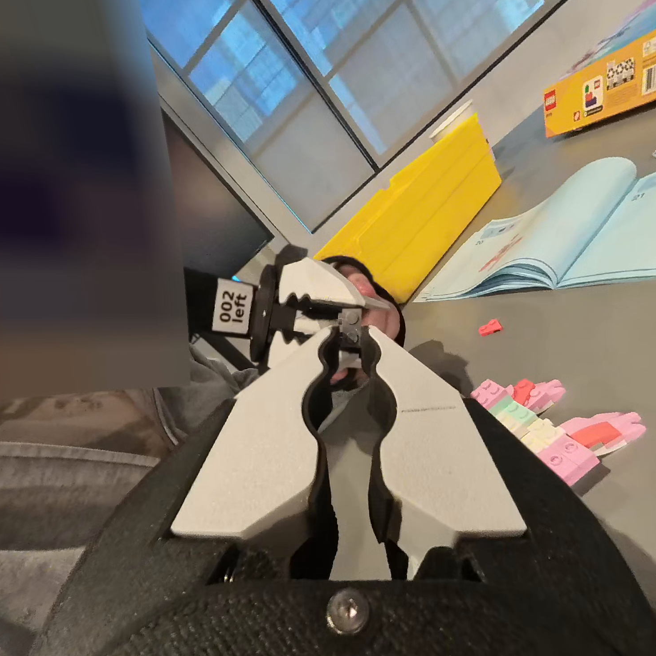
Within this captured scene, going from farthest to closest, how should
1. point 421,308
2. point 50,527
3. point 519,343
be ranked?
point 421,308 → point 519,343 → point 50,527

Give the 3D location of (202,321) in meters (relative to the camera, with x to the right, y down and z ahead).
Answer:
(-0.090, -0.003, 0.271)

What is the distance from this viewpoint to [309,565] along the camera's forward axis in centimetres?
19.7

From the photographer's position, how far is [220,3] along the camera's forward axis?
265.1cm

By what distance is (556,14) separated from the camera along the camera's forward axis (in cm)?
243.3

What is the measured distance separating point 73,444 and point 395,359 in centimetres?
23.8

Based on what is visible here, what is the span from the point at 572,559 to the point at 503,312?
0.838 feet

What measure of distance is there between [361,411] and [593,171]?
0.278 meters

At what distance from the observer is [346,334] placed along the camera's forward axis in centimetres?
14.4

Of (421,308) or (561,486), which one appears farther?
(421,308)

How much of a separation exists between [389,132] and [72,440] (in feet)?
10.045

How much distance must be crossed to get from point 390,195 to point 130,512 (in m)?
0.702

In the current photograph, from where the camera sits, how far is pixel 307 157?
2.928m

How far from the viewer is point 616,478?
0.133 metres

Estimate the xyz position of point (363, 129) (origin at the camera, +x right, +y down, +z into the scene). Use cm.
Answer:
(28.7, -145.7, 283.1)

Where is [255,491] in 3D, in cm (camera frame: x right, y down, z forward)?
(-1.4, 3.3, 7.0)

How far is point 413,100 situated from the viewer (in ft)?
8.987

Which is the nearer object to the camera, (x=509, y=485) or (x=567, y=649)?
(x=567, y=649)

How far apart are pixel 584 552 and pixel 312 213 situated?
124.33 inches

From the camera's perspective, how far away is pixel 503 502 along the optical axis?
0.064m

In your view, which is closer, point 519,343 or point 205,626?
point 205,626

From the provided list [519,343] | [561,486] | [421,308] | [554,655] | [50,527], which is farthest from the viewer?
[421,308]

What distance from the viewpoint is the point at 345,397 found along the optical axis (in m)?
0.370
